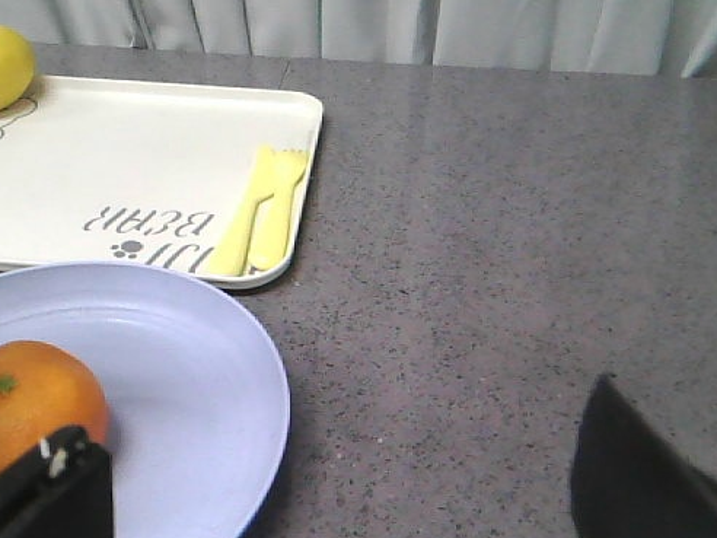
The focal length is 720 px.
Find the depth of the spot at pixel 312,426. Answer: Around 358 millimeters
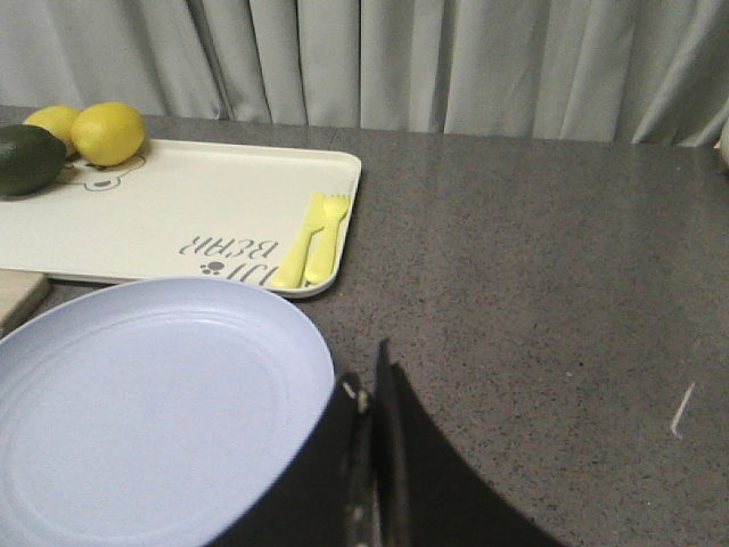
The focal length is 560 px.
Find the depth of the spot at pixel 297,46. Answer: Around 713 millimeters
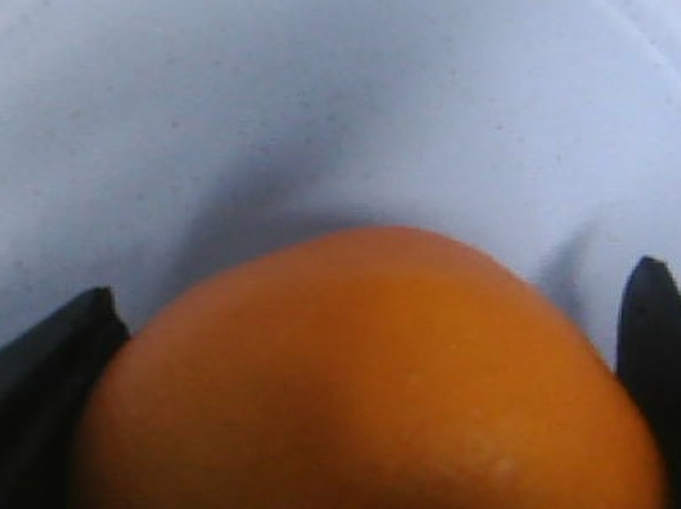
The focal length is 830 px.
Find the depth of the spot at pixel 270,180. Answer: Around 150 millimeters
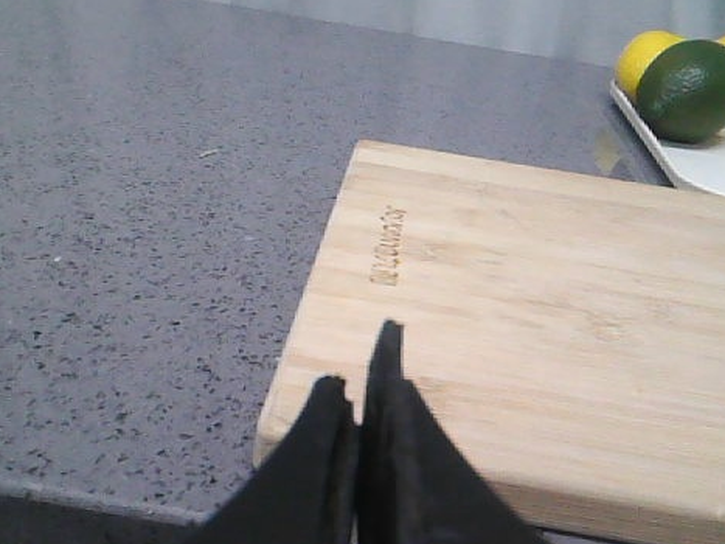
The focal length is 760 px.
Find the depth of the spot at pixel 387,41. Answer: Around 723 millimeters
